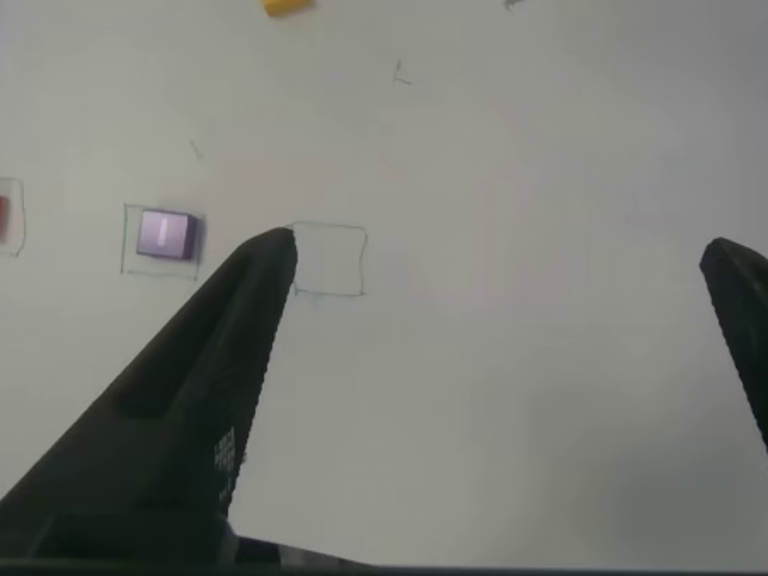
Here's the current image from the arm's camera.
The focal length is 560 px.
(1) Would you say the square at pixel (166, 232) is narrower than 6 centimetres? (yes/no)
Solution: yes
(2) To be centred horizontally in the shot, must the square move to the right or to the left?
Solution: right
